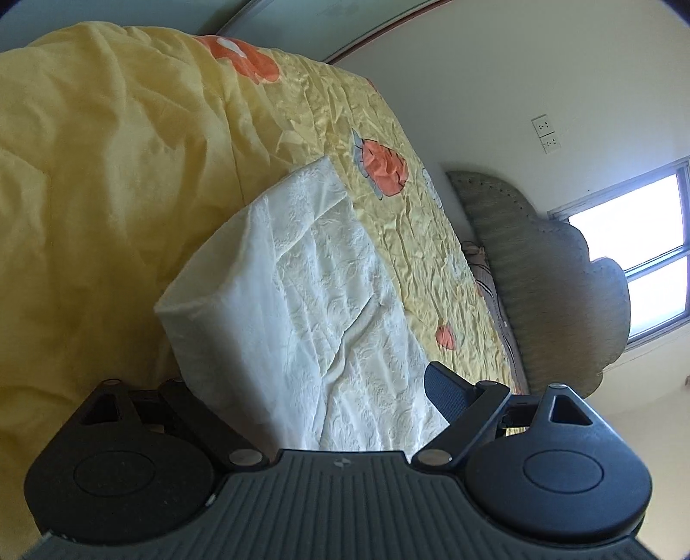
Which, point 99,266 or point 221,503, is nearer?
point 221,503

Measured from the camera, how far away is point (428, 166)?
1394mm

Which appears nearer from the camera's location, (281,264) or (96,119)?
(96,119)

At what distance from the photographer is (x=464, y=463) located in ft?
0.20

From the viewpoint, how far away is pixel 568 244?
1.30 meters

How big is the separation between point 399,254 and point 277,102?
22.2 centimetres

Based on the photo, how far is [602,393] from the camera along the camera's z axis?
1.67 metres

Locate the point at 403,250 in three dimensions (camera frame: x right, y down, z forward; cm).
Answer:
(7.7, -4.8, 39.2)

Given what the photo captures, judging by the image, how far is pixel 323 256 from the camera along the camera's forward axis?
0.20m

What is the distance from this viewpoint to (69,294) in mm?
82

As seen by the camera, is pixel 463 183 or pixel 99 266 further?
pixel 463 183

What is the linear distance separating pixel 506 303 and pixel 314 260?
5.463 feet

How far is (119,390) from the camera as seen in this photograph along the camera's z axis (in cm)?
8.1

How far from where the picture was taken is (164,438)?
0.202 feet

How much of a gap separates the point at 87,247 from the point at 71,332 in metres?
0.03

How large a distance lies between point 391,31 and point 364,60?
19.9 cm

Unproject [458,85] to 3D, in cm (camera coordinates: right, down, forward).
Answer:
(52.2, -90.5, 115.4)

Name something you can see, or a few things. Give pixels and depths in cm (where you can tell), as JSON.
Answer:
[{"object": "yellow quilt", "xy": [95, 181], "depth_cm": 9.2}, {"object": "grey padded headboard", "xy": [548, 293], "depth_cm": 146.1}, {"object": "white lace-patterned pants", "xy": [311, 302]}, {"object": "window", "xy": [638, 259]}]
